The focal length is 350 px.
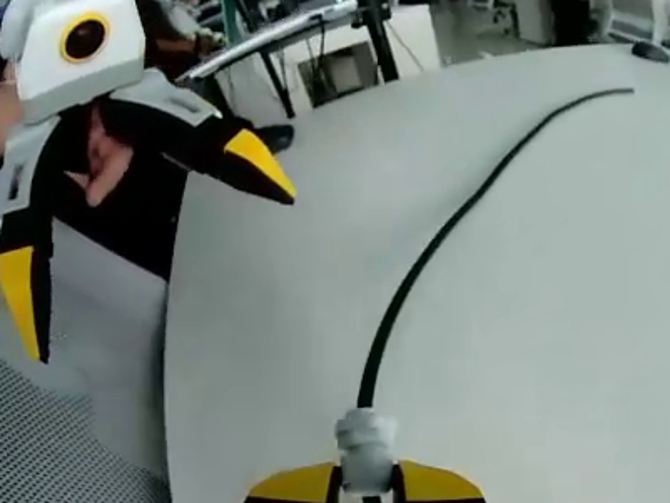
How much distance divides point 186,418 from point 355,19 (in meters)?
0.668

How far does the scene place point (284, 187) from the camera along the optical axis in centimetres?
18.3

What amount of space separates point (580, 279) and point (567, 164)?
13.8 centimetres

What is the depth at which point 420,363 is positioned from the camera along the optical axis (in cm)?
17.6

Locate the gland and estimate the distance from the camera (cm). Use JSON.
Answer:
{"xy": [366, 448], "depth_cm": 10.7}

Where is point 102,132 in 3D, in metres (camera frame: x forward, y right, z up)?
(0.177, -0.144, 0.078)

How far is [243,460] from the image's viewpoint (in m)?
0.164

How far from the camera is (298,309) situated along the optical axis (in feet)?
0.762

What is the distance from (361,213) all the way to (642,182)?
0.832 ft

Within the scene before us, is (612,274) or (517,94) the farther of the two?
(517,94)

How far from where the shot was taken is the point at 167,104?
17.3 cm

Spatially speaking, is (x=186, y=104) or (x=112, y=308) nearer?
(x=186, y=104)

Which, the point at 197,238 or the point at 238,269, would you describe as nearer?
the point at 238,269

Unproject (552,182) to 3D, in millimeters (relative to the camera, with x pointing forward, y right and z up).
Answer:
(247, 176, 61)

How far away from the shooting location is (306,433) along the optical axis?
16.6 centimetres

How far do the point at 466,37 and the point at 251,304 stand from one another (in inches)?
178.69

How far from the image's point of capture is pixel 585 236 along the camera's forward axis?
0.198 m

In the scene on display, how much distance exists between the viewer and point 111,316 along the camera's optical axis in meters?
0.252
